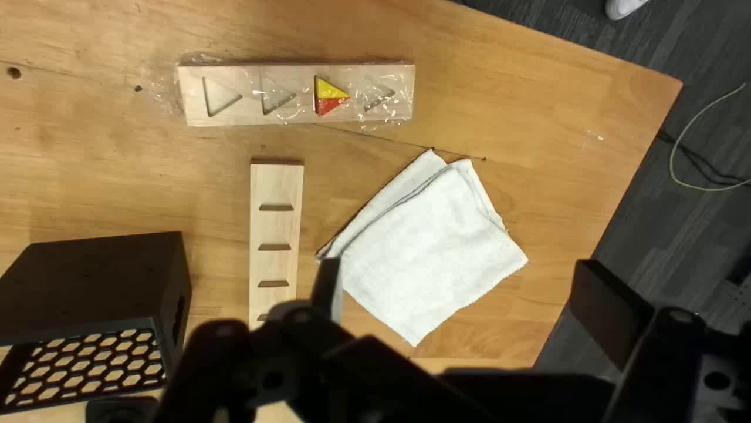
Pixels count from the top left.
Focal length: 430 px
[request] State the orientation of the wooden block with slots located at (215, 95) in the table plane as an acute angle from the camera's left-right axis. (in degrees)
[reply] 3°
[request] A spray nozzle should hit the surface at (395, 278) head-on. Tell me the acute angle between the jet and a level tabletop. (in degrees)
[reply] 87°
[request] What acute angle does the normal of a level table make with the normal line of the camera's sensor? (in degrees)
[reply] 31°
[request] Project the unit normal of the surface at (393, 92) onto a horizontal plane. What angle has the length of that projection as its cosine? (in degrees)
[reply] 89°
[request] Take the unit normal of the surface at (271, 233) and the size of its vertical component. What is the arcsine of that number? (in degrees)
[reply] 85°
